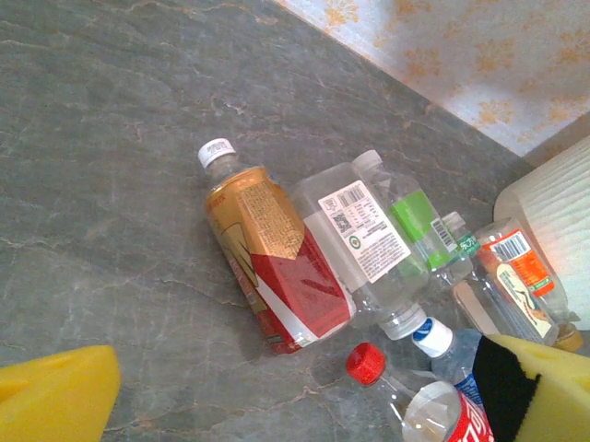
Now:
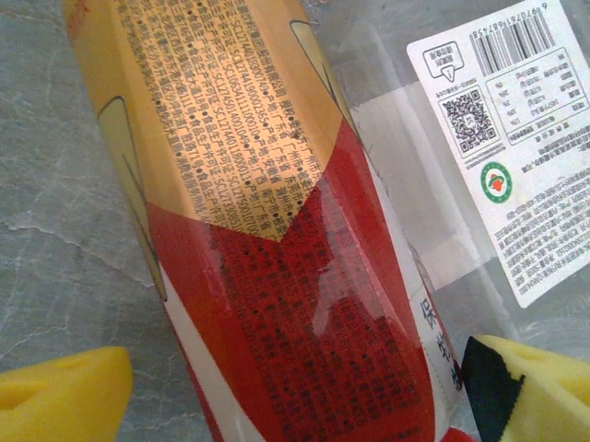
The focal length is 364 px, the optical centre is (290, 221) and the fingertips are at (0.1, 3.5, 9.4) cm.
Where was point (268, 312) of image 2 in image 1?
[295, 280]
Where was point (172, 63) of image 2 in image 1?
[257, 212]
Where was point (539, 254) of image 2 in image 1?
[374, 265]
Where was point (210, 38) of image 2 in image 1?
[266, 204]
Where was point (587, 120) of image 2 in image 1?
[381, 220]
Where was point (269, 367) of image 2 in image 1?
[298, 297]
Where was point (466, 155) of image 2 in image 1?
[342, 233]
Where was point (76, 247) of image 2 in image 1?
[191, 287]
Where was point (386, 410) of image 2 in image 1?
[334, 307]
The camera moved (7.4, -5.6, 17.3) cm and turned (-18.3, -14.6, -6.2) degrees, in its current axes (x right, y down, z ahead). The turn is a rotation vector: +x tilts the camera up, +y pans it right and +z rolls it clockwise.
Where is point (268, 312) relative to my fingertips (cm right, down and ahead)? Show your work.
In image 1: (295, 280)
Lens distortion: small
With the camera's turn undone = (295, 280) rotated by (18.3, 14.6, 6.2) degrees = (391, 168)
Shift in y = 168 - 312 = -144 px
Pixels from centre = 168 - 221 = -53 px
Depth = (focal length * move down - pixels from centre * move ahead) / shift = (364 * (-5.6) - (-53) * 17.3) / (-144) = (-2038.4 - (-916.9)) / (-144) = -1121.5 / (-144) = 7.8 cm
Right of the camera = (x - centre x) * depth / focal length = (268 - 290) * 7.8 / 364 = -0.5 cm
Down from the camera = (y - centre y) * depth / focal length = (312 - 221) * 7.8 / 364 = 1.9 cm
From the fingertips = (right, down, depth) - fingertips = (-0.5, 1.9, 7.8) - (0.1, 3.5, 9.4) = (-0.6, -1.6, -1.6) cm
Between the fingers? no
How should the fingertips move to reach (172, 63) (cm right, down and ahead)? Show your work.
In image 1: (257, 212)
Lens distortion: small
With the camera's turn undone = (257, 212) rotated by (18.3, 14.6, 6.2) degrees = (360, 91)
Shift in x = 360 - 172 = 188 px
Pixels from centre = 360 - 290 = 70 px
Depth = (focal length * move right - pixels from centre * move ahead) / shift = (364 * 7.4 - 70 * 17.3) / 188 = (2693.6 - 1211) / 188 = 1482.6 / 188 = 7.9 cm
Right of the camera = (x - centre x) * depth / focal length = (172 - 290) * 7.9 / 364 = -2.6 cm
Down from the camera = (y - centre y) * depth / focal length = (63 - 221) * 7.9 / 364 = -3.4 cm
From the fingertips = (right, down, depth) - fingertips = (-2.6, -3.4, 7.9) - (0.1, 3.5, 9.4) = (-2.7, -6.9, -1.5) cm
Between the fingers? no
